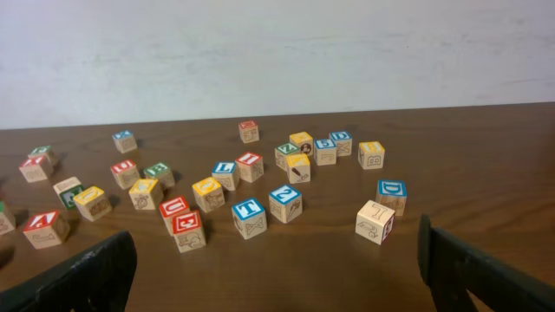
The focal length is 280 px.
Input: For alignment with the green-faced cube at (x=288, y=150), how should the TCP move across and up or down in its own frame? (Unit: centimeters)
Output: To line the gripper up with the green-faced cube at (x=288, y=150) in its own frame, it should move 1.8 centimeters to the right and 10.1 centimeters down.
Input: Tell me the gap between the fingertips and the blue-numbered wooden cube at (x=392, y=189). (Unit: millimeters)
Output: Looks like 276 millimeters.
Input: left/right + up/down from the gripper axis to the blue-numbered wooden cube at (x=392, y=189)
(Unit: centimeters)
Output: Shift 13.8 centimeters to the right and 10.5 centimeters down.
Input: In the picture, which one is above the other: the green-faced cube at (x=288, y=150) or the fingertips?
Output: In the picture, the green-faced cube at (x=288, y=150) is above the fingertips.
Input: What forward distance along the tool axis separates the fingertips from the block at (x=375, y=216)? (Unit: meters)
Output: Estimated 0.173 meters.
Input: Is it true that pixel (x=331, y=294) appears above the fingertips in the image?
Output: No.
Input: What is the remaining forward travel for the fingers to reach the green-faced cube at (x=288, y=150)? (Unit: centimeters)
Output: About 32.2 centimeters along the axis.
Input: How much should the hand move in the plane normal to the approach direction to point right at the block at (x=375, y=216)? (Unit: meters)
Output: The alignment correction needed for the block at (x=375, y=216) in the gripper's own frame is 0.105 meters to the right and 0.112 meters down.
